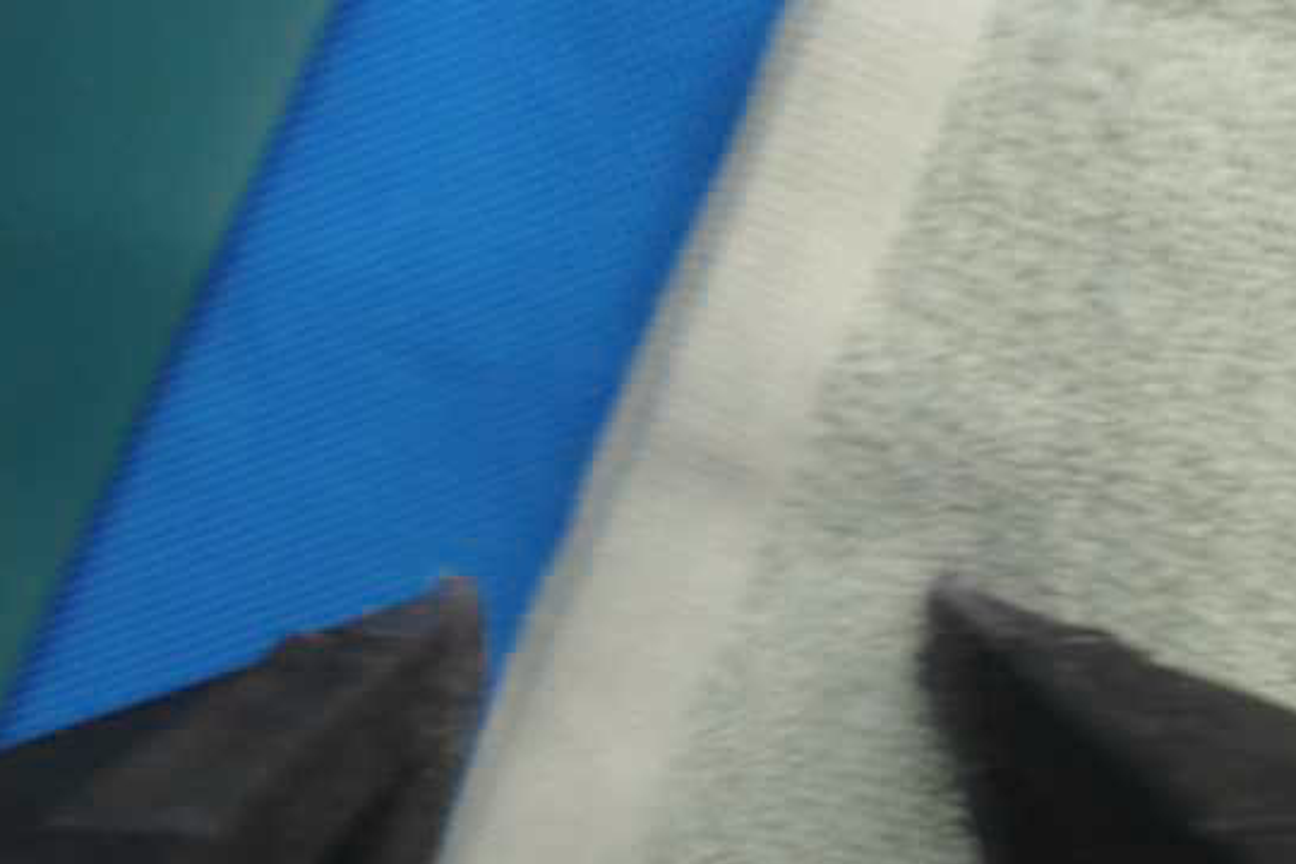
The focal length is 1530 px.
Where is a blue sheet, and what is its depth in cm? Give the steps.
Pixel: (423, 315)
Opposite edges: (208, 289), (582, 470)
Apparent size = √((582 − 208)² + (470 − 289)²) = 415 px
Real size ≈ 4.1 cm
Depth = focal length × real size / apparent size = 1530 × 4.1 / 415 = 15.1 cm
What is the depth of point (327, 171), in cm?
14.5
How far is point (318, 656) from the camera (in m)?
0.134
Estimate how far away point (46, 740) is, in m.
0.112
